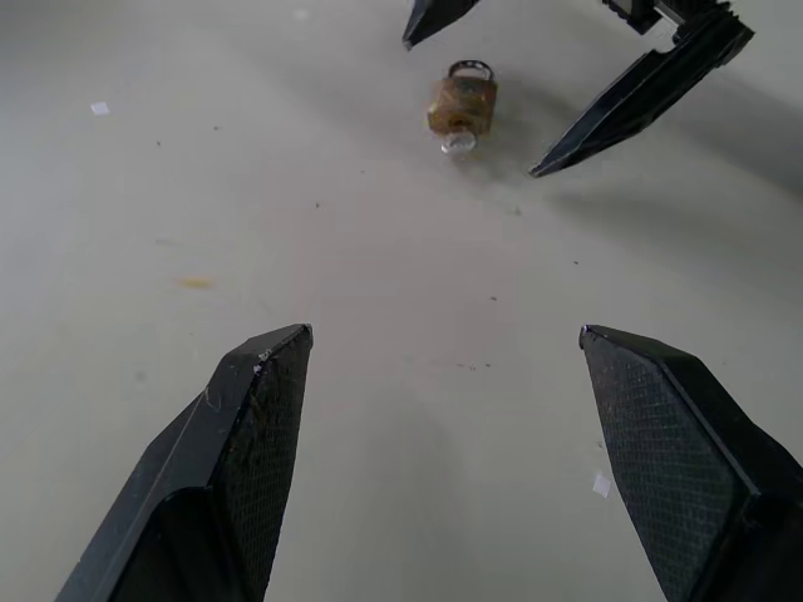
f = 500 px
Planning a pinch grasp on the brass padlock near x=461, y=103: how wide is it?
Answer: It's about 25 millimetres across.
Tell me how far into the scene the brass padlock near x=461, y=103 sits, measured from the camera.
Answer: Its depth is about 192 millimetres.
